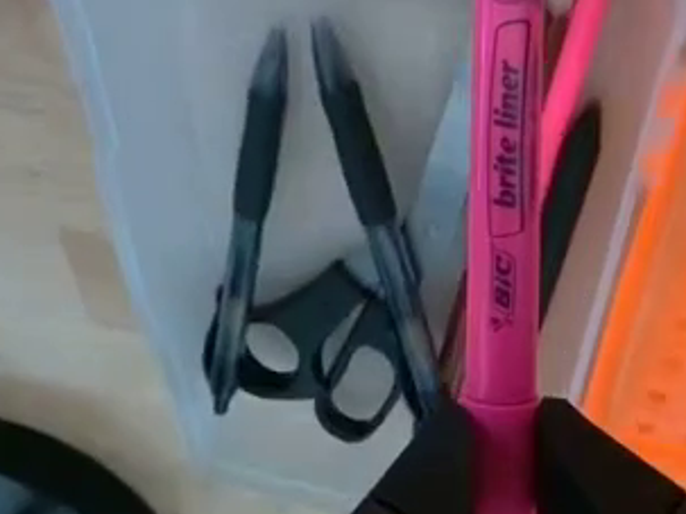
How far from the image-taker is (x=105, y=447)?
35.0 centimetres

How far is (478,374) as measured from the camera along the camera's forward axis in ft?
0.335

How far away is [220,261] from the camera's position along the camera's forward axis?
250mm

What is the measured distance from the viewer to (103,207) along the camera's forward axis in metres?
0.248

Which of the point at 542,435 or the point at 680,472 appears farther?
the point at 680,472

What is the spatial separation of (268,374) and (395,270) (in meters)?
0.079

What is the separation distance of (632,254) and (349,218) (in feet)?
0.274

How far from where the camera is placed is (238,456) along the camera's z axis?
0.327 metres

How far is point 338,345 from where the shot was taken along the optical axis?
0.832 feet

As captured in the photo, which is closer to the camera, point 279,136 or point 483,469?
point 483,469

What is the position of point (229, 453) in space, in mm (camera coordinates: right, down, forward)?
(-49, 87, 327)

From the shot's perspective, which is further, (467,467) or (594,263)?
(594,263)

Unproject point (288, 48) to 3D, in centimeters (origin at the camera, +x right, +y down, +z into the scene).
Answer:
(-1.3, -5.3, 19.3)

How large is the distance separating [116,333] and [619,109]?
20.3cm

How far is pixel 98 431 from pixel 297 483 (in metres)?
0.094

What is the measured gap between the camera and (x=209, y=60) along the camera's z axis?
0.662ft

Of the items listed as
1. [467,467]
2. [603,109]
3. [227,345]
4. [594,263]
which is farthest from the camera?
[227,345]

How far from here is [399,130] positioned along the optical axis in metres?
0.198

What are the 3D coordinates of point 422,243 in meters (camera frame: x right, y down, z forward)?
(0.024, -0.004, 0.218)

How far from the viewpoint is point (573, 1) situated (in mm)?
162

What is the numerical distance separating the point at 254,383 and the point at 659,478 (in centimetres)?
21.1

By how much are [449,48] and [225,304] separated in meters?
0.118

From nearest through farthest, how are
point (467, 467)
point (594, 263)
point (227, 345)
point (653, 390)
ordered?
point (467, 467), point (594, 263), point (653, 390), point (227, 345)
